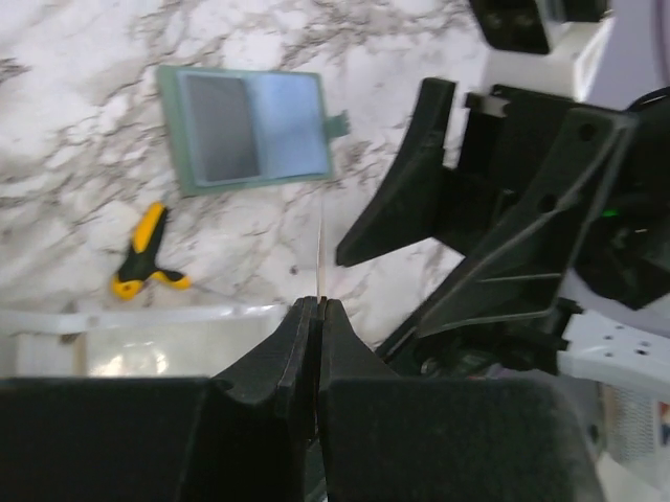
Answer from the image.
- Quick one: depth of point 605,479?
- 89.3 cm
- Quick one: depth of point 116,304?
- 31.8 cm
- Quick one: depth of point 554,323?
- 44.8 cm
- Quick one: depth of point 108,100?
- 30.8 cm
- Quick one: depth of point 351,212?
- 45.0 cm
- Quick one: depth of point 453,25?
- 53.6 cm
- Estimate the distance between the camera and point 539,283.
- 21.2 cm
- What's the straight distance from point 539,283 over to point 605,479?
- 96.1 cm
